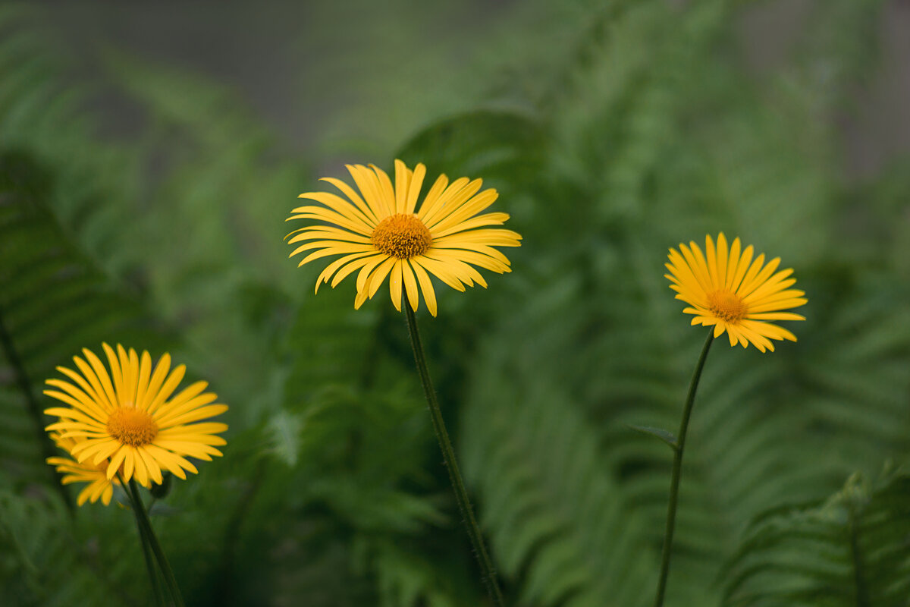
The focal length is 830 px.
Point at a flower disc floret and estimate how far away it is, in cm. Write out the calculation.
Location: (401, 237)
Opposite edges: (372, 235), (432, 238)
Size in pixels = √((432 − 372)² + (238 − 235)²) = 60 px
Real size ≈ 1.5 cm
Distance = focal length × real size / size in pixels = 830 × 1.5 / 60 = 20.8 cm
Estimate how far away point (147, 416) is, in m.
0.199
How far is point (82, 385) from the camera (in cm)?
20.4
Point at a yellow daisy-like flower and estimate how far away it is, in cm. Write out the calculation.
Location: (404, 233)
Opposite edges: (287, 235), (520, 238)
Size in pixels = √((520 − 287)² + (238 − 235)²) = 233 px
Real size ≈ 5.9 cm
Distance = focal length × real size / size in pixels = 830 × 5.9 / 233 = 21.0 cm
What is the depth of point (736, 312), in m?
0.198
